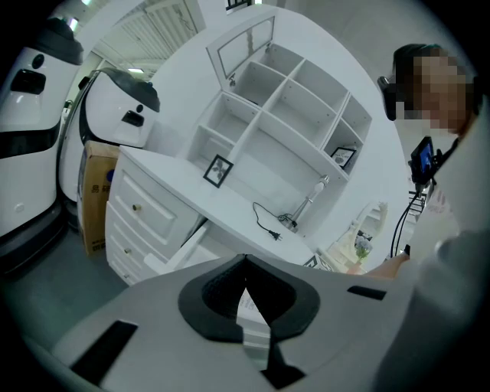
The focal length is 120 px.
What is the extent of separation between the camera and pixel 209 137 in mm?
800

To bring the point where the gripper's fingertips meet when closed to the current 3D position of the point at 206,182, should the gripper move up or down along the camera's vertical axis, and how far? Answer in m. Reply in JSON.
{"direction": "up", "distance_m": 0.132}

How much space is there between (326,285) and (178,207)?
333 mm

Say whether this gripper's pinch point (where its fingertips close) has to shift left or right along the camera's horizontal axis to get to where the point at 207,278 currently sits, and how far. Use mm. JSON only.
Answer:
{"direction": "left", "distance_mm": 30}

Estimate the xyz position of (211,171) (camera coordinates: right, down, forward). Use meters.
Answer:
(-0.176, -0.143, 0.614)

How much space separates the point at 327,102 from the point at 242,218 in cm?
117.4

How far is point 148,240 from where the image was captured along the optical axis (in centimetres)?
31.9

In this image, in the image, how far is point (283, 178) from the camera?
0.856 metres

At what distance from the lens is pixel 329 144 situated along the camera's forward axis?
0.741m

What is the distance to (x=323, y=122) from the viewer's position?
67.3cm

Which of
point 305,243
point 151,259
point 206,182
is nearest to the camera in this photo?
point 151,259

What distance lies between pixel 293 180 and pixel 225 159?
0.558 metres

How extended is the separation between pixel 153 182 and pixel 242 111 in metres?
0.688

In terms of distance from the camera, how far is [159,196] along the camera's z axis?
0.955 feet

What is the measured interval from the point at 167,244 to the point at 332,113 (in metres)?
1.110

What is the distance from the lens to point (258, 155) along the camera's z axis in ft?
2.749

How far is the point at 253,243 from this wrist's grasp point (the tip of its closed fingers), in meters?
0.207

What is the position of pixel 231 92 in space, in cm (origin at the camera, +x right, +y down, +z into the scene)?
(-7.2, -61.7, 54.7)

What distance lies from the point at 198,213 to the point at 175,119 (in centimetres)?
103.4

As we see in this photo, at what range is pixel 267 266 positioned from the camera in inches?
3.16

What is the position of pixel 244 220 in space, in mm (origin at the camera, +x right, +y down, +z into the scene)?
(6, 85, 408)

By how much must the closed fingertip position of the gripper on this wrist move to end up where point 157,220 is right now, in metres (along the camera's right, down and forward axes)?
(-0.268, 0.017, 0.195)

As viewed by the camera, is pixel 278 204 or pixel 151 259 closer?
pixel 151 259

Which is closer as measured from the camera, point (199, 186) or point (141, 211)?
point (141, 211)

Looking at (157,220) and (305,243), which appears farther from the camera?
(305,243)

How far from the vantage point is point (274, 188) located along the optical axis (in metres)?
0.871

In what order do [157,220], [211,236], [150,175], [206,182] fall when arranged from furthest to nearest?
[206,182] > [211,236] > [157,220] > [150,175]
